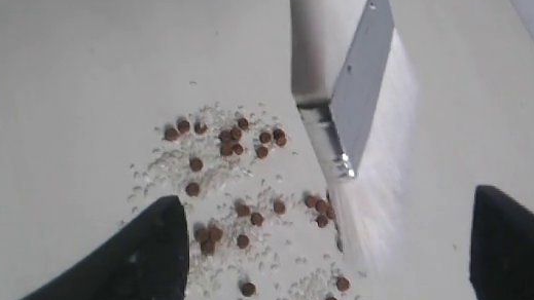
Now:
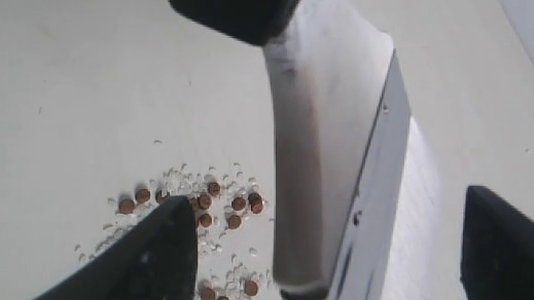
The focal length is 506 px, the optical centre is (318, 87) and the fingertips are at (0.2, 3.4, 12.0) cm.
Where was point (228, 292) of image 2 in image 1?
[260, 210]
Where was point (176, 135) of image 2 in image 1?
[208, 77]
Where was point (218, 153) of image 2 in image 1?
[245, 96]
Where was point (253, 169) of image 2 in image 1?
[275, 109]
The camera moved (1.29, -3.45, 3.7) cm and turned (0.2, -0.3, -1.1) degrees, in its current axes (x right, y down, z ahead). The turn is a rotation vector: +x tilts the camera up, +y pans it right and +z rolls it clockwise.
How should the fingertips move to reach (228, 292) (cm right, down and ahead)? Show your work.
In image 1: (260, 210)
Lens distortion: small
Without the rotation = (260, 210) rotated by (-0.2, 0.3, 1.1) degrees = (260, 211)
Shift in y = 211 - 292 = -81 px
Pixels from centre = 211 - 87 = 124 px
Depth = (focal length * move down - pixels from centre * move ahead) / shift = (506 * (-3.45) - 124 * 3.7) / (-81) = (-1745.7 - 458.8) / (-81) = -2204.5 / (-81) = 27.2 cm
Right of the camera = (x - centre x) * depth / focal length = (228 - 318) * 27.2 / 506 = -4.8 cm
Down from the camera = (y - centre y) * depth / focal length = (292 - 87) * 27.2 / 506 = 11.0 cm
From the fingertips = (right, down, depth) - fingertips = (-4.8, 11.0, 27.2) - (0.2, 3.4, 12.0) = (-5.0, 7.6, 15.2) cm
Between the fingers? no
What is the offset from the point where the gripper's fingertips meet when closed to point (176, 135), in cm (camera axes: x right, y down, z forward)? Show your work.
In image 1: (208, 77)
Lens distortion: small
Without the rotation = (208, 77) rotated by (-0.2, 0.3, 1.1) degrees = (211, 77)
Shift in y = 77 - 135 = -58 px
Pixels from centre = 77 - 87 = -10 px
Depth = (focal length * move down - pixels from centre * move ahead) / shift = (506 * (-3.45) - (-10) * 3.7) / (-58) = (-1745.7 - (-37)) / (-58) = -1708.7 / (-58) = 29.5 cm
Right of the camera = (x - centre x) * depth / focal length = (176 - 318) * 29.5 / 506 = -8.3 cm
Down from the camera = (y - centre y) * depth / focal length = (135 - 87) * 29.5 / 506 = 2.8 cm
From the fingertips = (right, down, depth) - fingertips = (-8.3, 2.8, 29.5) - (0.2, 3.4, 12.0) = (-8.5, -0.6, 17.5) cm
Between the fingers? no
